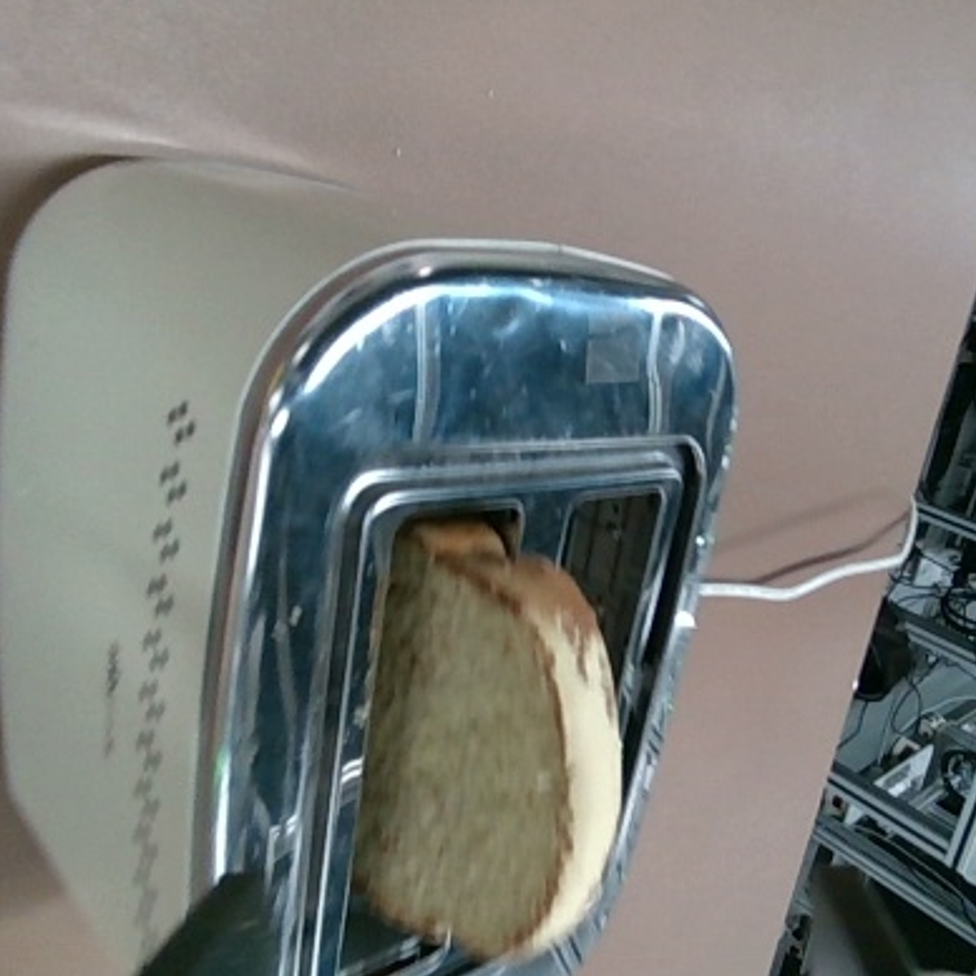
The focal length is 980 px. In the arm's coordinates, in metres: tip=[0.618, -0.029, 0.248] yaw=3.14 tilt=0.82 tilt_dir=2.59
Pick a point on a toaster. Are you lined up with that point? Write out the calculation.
Toaster: at (111, 562)
Where the gripper would land, going straight down: (329, 697)
Error right in the image ~ -0.021 m
Error up in the image ~ 0.017 m
Image right, in the arm's axes = (cos(yaw), sin(yaw)) = (cos(3.14), sin(3.14)) = (-1.000, 0.002)
Image up, in the arm's axes = (-sin(yaw), cos(yaw)) = (-0.002, -1.000)
Move = error right * image right + error up * image up = -0.021 * (-1.000, 0.002) + 0.017 * (-0.002, -1.000) = (0.021, -0.017) m
Goal = tip + move = (0.618, -0.029) + (0.021, -0.017) = (0.639, -0.046) m
Length of the move = sqrt(0.021**2 + (-0.017)**2) = 0.027 m
Lined up (within 0.02 m)? 0.027 >= 0.02, so no
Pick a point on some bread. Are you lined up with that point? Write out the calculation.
Bread: at (489, 763)
Where the gripper would land, going straight down: (329, 697)
Error right in the image ~ 0.023 m
Error up in the image ~ -0.017 m
Image right, in the arm's axes = (cos(yaw), sin(yaw)) = (cos(3.14), sin(3.14)) = (-1.000, 0.002)
Image up, in the arm's axes = (-sin(yaw), cos(yaw)) = (-0.002, -1.000)
Move = error right * image right + error up * image up = 0.023 * (-1.000, 0.002) + (-0.017) * (-0.002, -1.000) = (-0.023, 0.017) m
Goal = tip + move = (0.618, -0.029) + (-0.023, 0.017) = (0.595, -0.012) m
Length of the move = sqrt((-0.023)**2 + 0.017**2) = 0.029 m
Lined up (within 0.02 m)? 0.029 >= 0.02, so no
